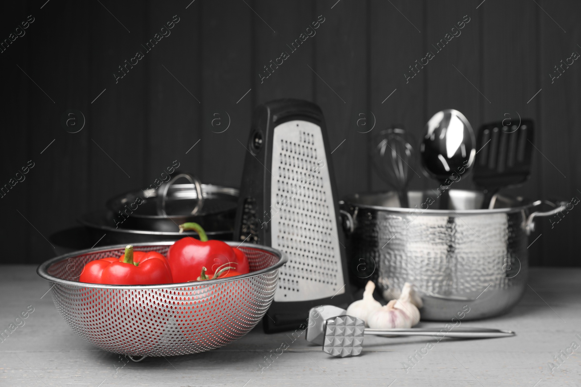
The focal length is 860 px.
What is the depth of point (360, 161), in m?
1.33
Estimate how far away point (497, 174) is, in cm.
109.5
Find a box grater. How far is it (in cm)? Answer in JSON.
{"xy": [293, 209], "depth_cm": 98.6}
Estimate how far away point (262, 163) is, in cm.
97.7
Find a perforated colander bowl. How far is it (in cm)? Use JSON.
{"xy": [162, 304], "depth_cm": 82.1}
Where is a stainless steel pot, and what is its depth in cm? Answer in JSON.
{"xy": [444, 249], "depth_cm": 97.6}
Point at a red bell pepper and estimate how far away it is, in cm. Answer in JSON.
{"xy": [129, 269], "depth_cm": 84.4}
